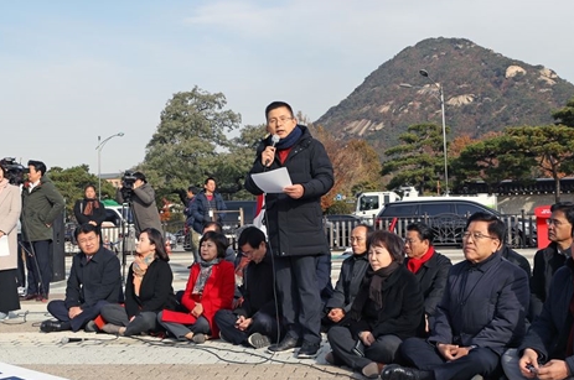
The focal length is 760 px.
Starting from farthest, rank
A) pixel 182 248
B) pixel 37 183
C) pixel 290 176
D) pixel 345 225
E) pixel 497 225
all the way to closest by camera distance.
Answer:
pixel 182 248 → pixel 345 225 → pixel 37 183 → pixel 290 176 → pixel 497 225

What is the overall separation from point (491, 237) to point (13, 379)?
3.41 m

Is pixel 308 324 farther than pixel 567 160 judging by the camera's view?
No

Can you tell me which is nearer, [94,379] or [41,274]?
[94,379]

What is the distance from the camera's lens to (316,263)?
22.3 feet

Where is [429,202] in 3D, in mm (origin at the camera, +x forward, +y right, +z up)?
(21260, 4027, -351)

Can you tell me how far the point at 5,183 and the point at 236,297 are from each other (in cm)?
324

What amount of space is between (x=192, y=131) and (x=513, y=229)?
23.1 metres

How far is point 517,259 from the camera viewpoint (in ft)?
19.9

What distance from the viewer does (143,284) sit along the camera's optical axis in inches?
278

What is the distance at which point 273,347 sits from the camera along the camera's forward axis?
246 inches

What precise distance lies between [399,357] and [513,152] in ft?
111

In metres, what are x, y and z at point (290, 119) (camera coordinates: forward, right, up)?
(5.93, 0.03, 0.55)

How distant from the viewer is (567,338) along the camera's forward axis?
13.7 ft

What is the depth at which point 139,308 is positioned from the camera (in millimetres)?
7209

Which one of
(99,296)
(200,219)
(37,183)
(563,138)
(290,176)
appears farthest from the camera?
(563,138)

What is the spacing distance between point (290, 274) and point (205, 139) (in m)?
33.7

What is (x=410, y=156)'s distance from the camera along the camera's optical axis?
133 ft

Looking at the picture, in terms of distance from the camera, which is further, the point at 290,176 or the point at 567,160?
the point at 567,160

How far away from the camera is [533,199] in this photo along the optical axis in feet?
127

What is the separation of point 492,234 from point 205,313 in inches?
120

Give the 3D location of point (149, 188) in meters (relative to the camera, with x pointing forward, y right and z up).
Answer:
(10.66, -1.93, 0.02)

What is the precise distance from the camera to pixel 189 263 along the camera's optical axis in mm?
18177
